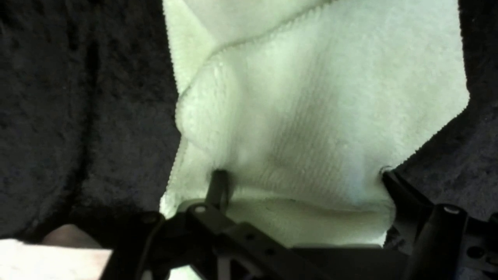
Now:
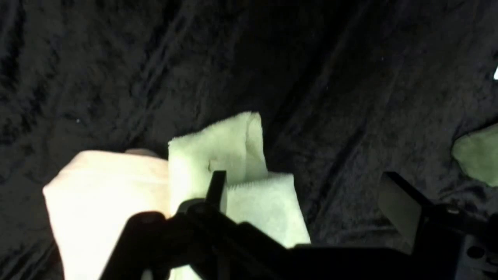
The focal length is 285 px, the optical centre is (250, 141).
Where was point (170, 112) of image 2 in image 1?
[105, 173]
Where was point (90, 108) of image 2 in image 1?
out of view
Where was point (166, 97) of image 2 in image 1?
[98, 152]
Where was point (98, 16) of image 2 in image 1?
out of view
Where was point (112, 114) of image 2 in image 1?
[14, 173]
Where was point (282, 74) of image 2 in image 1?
hidden
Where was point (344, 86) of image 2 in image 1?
hidden
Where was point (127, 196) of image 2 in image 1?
out of view
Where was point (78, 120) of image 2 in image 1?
out of view
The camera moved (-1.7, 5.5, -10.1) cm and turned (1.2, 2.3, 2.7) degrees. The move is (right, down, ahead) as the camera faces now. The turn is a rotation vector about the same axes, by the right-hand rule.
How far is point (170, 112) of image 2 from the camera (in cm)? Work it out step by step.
Match in image 1: (105, 173)
Lens distortion: small
Without the rotation = (105, 173) rotated by (-1.2, -2.3, -2.7) degrees = (92, 187)
Disparity in x = 92 - 170 = -78 px
Pixels from centre = 92 - 250 = -158 px
Depth = (focal length * move right - pixels from centre * move ahead) / disparity = (285 * (-1.7) - (-158) * (-10.1)) / (-78) = (-484.5 - 1595.8) / (-78) = -2080.3 / (-78) = 26.7 cm
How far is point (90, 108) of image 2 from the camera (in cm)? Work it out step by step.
Match in image 1: out of view, so can't triangulate
Depth: about 26.0 cm
